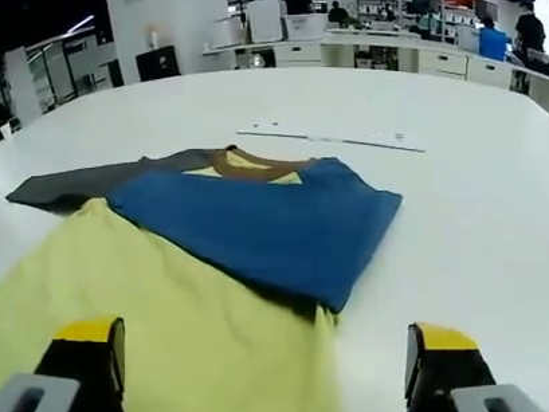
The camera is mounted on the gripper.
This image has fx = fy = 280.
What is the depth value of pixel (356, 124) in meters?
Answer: about 0.430m
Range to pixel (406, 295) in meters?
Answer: about 0.177m
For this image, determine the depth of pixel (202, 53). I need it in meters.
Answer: about 2.474m
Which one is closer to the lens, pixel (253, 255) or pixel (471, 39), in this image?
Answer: pixel (253, 255)
